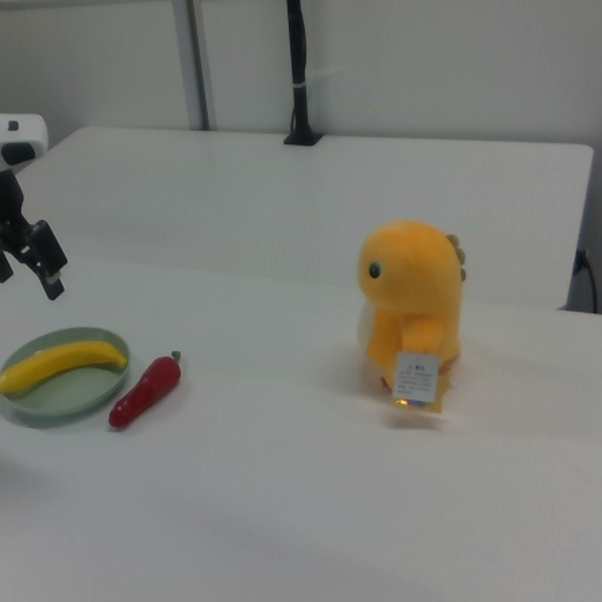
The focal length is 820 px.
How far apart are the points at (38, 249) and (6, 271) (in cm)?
13.6
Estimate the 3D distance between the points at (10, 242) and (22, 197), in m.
0.051
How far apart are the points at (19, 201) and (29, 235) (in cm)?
4.4
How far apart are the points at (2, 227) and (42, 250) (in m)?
0.056
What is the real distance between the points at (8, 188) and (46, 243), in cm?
7.1
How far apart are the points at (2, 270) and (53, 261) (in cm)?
11.5
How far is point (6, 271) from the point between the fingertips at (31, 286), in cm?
4.5
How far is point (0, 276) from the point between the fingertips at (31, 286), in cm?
4.6
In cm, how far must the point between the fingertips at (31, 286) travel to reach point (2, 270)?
4.7
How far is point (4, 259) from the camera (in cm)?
99.7
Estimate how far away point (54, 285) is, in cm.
93.3
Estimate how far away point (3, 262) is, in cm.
99.6
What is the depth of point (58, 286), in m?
0.942
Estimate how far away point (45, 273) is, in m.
0.918
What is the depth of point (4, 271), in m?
1.001
